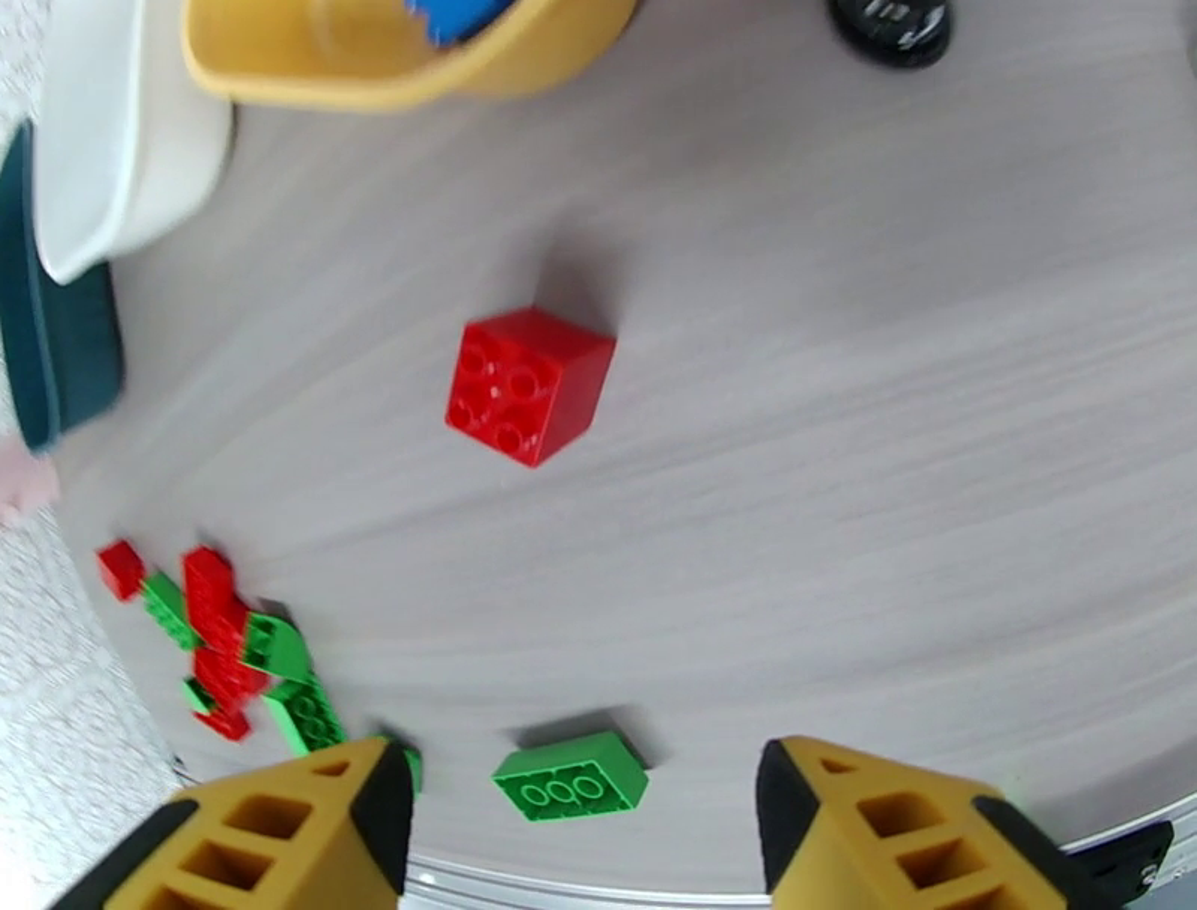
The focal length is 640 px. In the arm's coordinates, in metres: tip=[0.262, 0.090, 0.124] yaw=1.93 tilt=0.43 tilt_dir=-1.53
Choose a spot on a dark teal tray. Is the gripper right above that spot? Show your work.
Dark teal tray: pixel (65, 400)
Where the gripper would land: (755, 501)
Offset right in the picture ≈ -0.376 m
Offset up in the picture ≈ 0.025 m
Picture right, in the arm's axes = (cos(yaw), sin(yaw)) = (cos(1.93), sin(1.93)) = (-0.352, 0.936)
Picture up, in the arm's axes = (-sin(yaw), cos(yaw)) = (-0.936, -0.352)
Move = offset right · picture right + offset up · picture up = -0.376 · (-0.352, 0.936) + 0.025 · (-0.936, -0.352) = (0.109, -0.361) m
Target = tip + move = (0.262, 0.090) + (0.109, -0.361) = (0.371, -0.271) m
Length of the move = √(0.109² + (-0.361)²) = 0.377 m
Lined up (within 0.02 m)? 0.377 ≥ 0.02, so no
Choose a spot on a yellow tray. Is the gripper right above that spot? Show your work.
Yellow tray: pixel (359, 54)
Where the gripper would land: (755, 501)
Offset right in the picture ≈ -0.141 m
Offset up in the picture ≈ 0.157 m
Picture right, in the arm's axes = (cos(yaw), sin(yaw)) = (cos(1.93), sin(1.93)) = (-0.352, 0.936)
Picture up, in the arm's axes = (-sin(yaw), cos(yaw)) = (-0.936, -0.352)
Move = offset right · picture right + offset up · picture up = -0.141 · (-0.352, 0.936) + 0.157 · (-0.936, -0.352) = (-0.097, -0.187) m
Target = tip + move = (0.262, 0.090) + (-0.097, -0.187) = (0.165, -0.097) m
Length of the move = √((-0.097)² + (-0.187)²) = 0.211 m
Lined up (within 0.02 m)? 0.211 ≥ 0.02, so no
